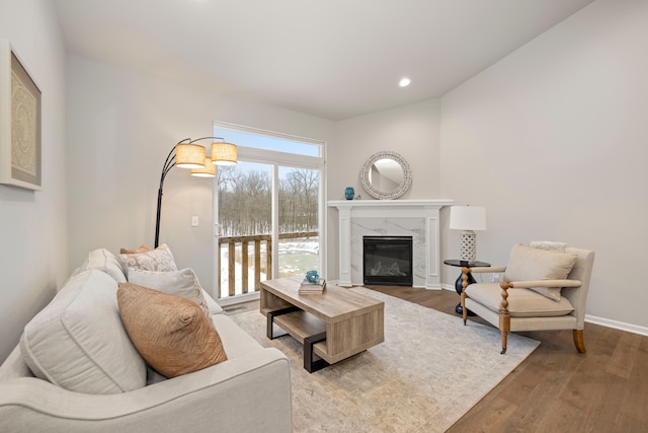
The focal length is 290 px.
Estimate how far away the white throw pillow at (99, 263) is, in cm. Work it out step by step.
Edge pixels: (79, 268), (126, 281)
True size: about 31.4 cm
Apparent size = sqrt((126 - 79)^2 + (281 - 268)^2) = 49 px
Distance = focal length * true size / apparent size = 290 * 31.4 / 49 = 185.8 cm
